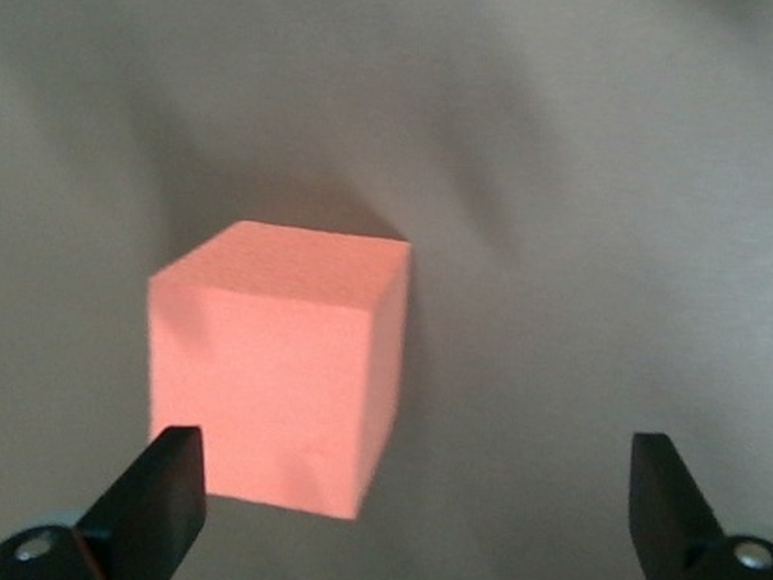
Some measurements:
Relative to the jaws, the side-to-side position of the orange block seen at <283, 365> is 37mm to the left.
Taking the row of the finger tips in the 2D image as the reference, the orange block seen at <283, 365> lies above it.
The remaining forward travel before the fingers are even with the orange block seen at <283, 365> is 27mm.
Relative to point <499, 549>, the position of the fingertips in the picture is higher.
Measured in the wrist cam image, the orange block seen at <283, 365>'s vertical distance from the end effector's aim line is 16mm up.
